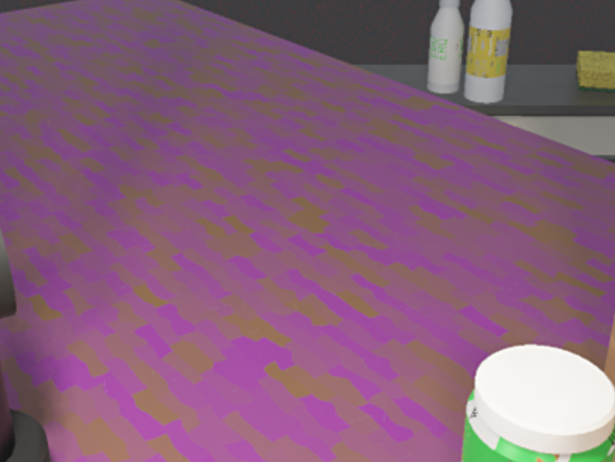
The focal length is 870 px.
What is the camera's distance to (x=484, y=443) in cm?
40.9

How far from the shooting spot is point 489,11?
50.54 inches

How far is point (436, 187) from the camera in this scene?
0.915m

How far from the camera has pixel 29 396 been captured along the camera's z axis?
617mm

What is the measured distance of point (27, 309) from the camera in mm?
713

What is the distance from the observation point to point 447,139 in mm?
1029

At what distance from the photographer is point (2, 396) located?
49.8 centimetres
